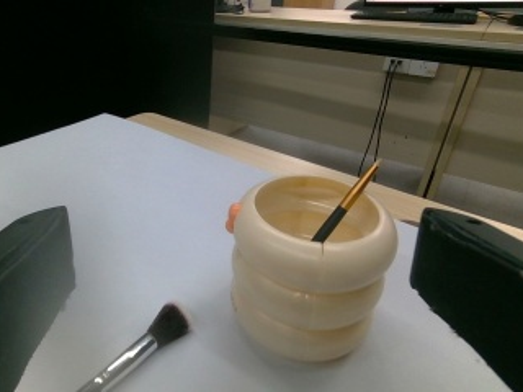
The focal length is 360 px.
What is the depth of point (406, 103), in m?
1.308
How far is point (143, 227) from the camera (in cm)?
36.9
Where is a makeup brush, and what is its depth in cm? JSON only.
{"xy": [169, 329], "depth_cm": 25.0}
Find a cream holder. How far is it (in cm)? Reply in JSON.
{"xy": [308, 285], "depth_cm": 19.8}
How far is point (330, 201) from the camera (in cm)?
25.9
